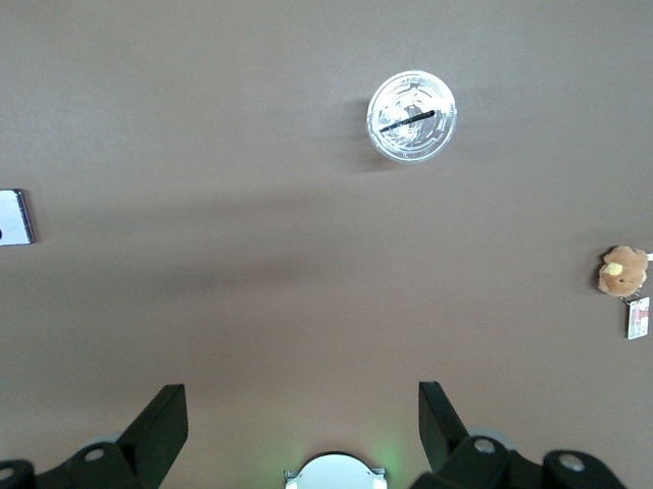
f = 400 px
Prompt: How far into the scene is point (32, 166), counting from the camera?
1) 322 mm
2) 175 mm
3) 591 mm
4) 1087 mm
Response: 3

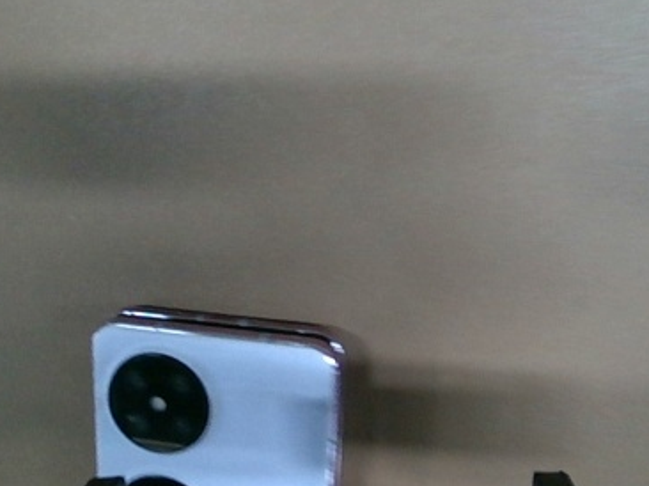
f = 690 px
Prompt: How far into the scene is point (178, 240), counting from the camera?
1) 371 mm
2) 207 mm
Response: 2

